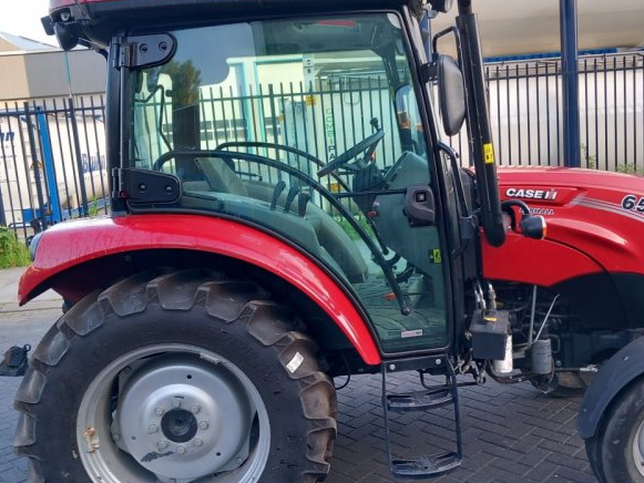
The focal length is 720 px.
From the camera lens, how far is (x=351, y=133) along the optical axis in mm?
3111

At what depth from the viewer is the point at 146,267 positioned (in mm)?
3273

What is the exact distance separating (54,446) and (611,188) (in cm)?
272

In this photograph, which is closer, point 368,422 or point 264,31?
point 264,31

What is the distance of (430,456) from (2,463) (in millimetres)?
2564

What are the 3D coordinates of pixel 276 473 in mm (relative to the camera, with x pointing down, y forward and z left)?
(954, 2964, 186)

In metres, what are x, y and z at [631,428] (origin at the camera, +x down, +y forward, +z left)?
(0.80, 3.01, -1.32)

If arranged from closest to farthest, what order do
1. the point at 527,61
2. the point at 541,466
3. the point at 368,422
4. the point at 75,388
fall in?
the point at 75,388 < the point at 541,466 < the point at 368,422 < the point at 527,61

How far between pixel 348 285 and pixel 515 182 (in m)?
1.08

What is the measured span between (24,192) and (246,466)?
36.2 ft

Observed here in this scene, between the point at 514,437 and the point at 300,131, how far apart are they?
217cm

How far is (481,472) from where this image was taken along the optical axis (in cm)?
366

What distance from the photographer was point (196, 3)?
2.85 meters

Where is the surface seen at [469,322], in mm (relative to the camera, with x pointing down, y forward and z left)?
(382, 3348, -692)

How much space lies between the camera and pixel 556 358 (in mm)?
3573

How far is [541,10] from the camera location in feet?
35.1

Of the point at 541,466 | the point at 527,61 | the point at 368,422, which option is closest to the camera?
the point at 541,466

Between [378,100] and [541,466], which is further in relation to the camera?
[541,466]

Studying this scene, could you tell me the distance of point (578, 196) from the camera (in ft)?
11.1

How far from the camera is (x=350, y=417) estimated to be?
4483mm

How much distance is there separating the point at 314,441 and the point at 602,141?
10.9 meters

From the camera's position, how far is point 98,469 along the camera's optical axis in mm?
3091
